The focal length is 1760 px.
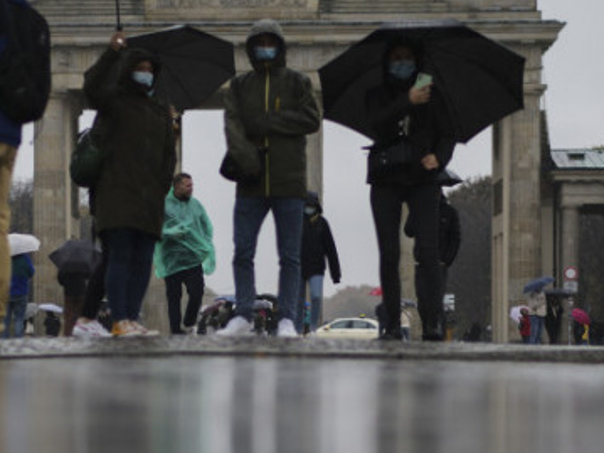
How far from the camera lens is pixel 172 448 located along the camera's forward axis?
14.1 feet

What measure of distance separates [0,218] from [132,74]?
1668 millimetres

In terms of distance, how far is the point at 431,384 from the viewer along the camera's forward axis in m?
6.95

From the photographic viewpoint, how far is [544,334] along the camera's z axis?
156 ft

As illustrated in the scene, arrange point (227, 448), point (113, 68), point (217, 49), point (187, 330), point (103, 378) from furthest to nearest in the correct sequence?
point (187, 330)
point (217, 49)
point (113, 68)
point (103, 378)
point (227, 448)

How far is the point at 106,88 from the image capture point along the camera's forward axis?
10.3 meters

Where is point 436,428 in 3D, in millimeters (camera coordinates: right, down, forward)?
(373, 562, 4952)

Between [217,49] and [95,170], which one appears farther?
[217,49]

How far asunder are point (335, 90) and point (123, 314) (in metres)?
2.44

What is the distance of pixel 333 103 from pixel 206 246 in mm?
3751

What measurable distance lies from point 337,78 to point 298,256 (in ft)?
4.28

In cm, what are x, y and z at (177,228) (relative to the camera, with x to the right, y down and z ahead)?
(-111, 1, 1563)

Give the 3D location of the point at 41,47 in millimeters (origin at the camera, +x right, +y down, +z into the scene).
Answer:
(-1372, -941, 9205)

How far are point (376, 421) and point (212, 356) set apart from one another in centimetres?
419

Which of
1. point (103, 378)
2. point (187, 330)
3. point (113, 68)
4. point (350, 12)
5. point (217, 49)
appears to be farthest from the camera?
point (350, 12)

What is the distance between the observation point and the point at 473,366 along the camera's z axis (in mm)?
8720

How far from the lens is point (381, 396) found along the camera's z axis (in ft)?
20.3

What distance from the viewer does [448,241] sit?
42.4ft

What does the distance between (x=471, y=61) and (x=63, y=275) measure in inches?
288

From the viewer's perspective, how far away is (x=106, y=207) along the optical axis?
1055 cm

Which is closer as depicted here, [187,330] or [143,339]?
[143,339]

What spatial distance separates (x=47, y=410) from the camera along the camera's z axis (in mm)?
5387

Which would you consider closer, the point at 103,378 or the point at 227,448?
the point at 227,448
